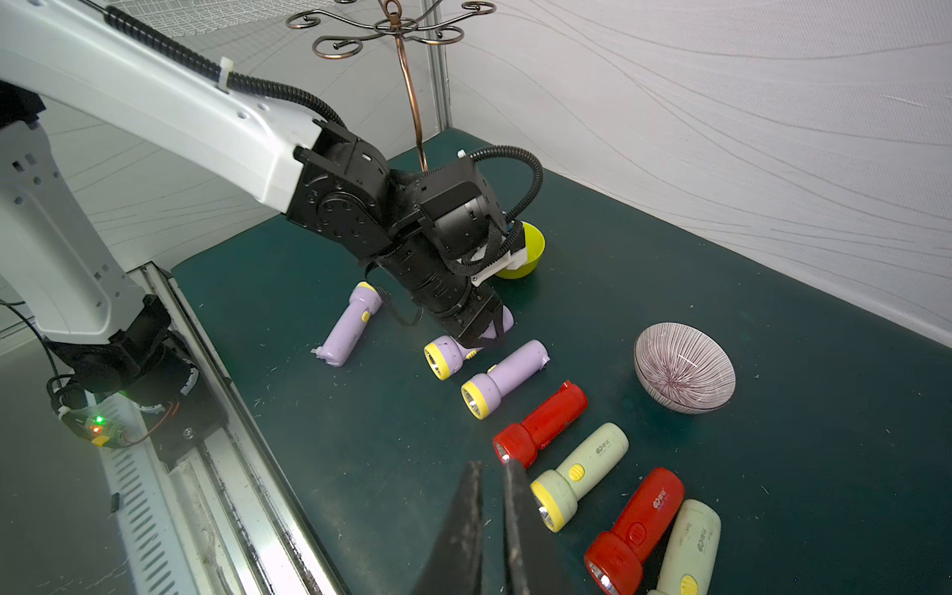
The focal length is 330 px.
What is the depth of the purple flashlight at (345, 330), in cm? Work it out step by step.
Actual span ≈ 12.1 cm
Edge pixels: (325, 360), (374, 289)
Apparent span = √((374 − 325)² + (360 − 289)²) = 86 px
Depth = focal length × actual span / apparent span = 330 × 12.1 / 86 = 46.4 cm
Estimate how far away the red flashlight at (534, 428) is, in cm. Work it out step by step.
Actual span ≈ 12.3 cm
Edge pixels: (502, 461), (577, 386)
Apparent span = √((577 − 502)² + (461 − 386)²) = 106 px
Depth = focal length × actual span / apparent span = 330 × 12.3 / 106 = 38.3 cm
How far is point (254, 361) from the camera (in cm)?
48.2
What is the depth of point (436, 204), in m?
0.276
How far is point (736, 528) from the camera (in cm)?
34.5
